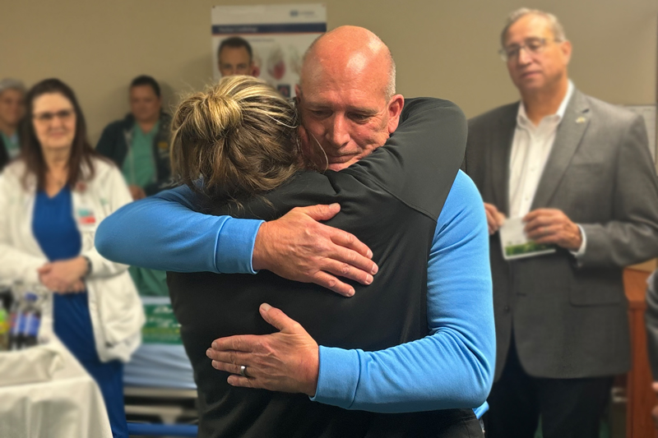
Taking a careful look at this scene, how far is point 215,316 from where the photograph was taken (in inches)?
43.2

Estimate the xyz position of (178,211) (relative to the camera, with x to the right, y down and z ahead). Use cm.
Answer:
(-29, -1, 113)

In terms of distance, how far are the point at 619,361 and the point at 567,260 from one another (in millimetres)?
374

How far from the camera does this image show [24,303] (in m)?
2.15

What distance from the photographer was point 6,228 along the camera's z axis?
214 centimetres

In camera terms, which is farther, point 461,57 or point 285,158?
point 461,57

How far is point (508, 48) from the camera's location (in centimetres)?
191

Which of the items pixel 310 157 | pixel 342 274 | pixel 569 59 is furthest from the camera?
pixel 569 59

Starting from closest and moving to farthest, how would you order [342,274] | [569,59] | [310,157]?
[342,274], [310,157], [569,59]

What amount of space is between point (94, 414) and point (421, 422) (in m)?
1.34

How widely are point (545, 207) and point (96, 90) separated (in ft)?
5.32

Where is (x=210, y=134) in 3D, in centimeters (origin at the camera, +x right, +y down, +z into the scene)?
(-22, -16, 108)

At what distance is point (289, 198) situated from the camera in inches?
41.7

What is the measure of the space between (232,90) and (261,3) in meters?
1.02

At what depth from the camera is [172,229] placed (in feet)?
3.58

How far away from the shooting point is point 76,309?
216cm

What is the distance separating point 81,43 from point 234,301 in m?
1.50

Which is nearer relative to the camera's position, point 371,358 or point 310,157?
point 371,358

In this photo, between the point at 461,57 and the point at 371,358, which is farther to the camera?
the point at 461,57

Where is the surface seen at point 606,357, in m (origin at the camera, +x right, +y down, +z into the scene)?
(0.90, 0.45, 1.91)

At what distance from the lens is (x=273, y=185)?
42.6 inches

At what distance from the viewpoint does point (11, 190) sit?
215cm

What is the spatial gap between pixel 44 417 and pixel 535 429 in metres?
1.65
